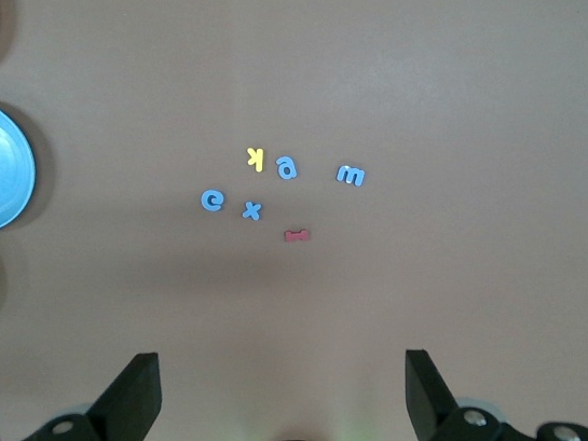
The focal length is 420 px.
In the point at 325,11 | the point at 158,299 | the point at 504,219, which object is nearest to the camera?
the point at 325,11

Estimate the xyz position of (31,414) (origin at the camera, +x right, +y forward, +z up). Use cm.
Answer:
(-44.2, 72.8, -32.8)

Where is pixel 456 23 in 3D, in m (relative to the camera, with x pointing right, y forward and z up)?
(0.224, 0.555, 0.272)

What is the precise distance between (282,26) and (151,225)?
0.35m

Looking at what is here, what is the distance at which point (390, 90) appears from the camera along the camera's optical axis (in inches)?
22.81

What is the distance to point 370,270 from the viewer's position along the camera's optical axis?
63.8 cm

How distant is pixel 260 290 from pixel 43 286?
0.35m

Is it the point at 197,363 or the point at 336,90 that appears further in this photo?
the point at 197,363

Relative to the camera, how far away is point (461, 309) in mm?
643

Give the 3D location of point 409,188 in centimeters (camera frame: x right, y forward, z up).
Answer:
(17.0, 60.7, 4.8)

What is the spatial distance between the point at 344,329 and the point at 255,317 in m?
0.14

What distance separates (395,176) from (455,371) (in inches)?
13.08

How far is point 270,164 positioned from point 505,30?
1.238 ft

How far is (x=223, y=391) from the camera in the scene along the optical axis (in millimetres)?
698

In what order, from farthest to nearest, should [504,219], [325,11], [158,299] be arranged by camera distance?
1. [158,299]
2. [504,219]
3. [325,11]

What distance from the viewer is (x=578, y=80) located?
560mm

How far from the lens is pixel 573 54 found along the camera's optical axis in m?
0.55

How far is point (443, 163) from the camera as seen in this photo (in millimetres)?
597

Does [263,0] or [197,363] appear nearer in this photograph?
[263,0]

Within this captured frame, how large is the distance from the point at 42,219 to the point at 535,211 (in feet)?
2.45

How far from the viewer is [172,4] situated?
0.57m

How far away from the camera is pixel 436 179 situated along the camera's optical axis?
60.2 cm

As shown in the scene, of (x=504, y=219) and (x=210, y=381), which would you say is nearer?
(x=504, y=219)
